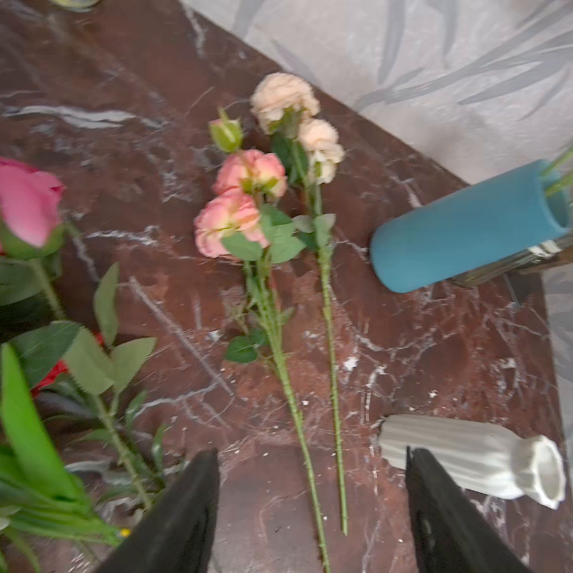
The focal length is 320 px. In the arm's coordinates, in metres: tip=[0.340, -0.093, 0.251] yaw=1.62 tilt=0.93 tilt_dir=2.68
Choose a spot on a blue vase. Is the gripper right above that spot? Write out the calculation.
Blue vase: pixel (494, 217)
Spot straight below the gripper: (168, 417)
Error right in the picture ≈ 0.253 m
Error up in the picture ≈ 0.175 m
Picture right, in the arm's axes = (cos(yaw), sin(yaw)) = (cos(1.62), sin(1.62)) = (-0.049, 0.999)
Picture up, in the arm's axes = (-sin(yaw), cos(yaw)) = (-0.999, -0.049)
Move = error right * picture right + error up * picture up = 0.253 * (-0.049, 0.999) + 0.175 * (-0.999, -0.049) = (-0.187, 0.244) m
Goal = tip + move = (0.340, -0.093) + (-0.187, 0.244) = (0.153, 0.151) m
Length of the move = sqrt((-0.187)^2 + 0.244^2) = 0.307 m
Lined up (within 0.02 m)? 0.307 >= 0.02, so no
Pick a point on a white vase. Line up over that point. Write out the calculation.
White vase: pixel (498, 464)
Spot straight below the gripper: (168, 417)
Error right in the picture ≈ 0.251 m
Error up in the picture ≈ -0.039 m
Picture right, in the arm's axes = (cos(yaw), sin(yaw)) = (cos(1.62), sin(1.62)) = (-0.049, 0.999)
Picture up, in the arm's axes = (-sin(yaw), cos(yaw)) = (-0.999, -0.049)
Move = error right * picture right + error up * picture up = 0.251 * (-0.049, 0.999) + (-0.039) * (-0.999, -0.049) = (0.027, 0.253) m
Goal = tip + move = (0.340, -0.093) + (0.027, 0.253) = (0.367, 0.160) m
Length of the move = sqrt(0.027^2 + 0.253^2) = 0.254 m
Already lined up (within 0.02 m)? 0.254 >= 0.02, so no
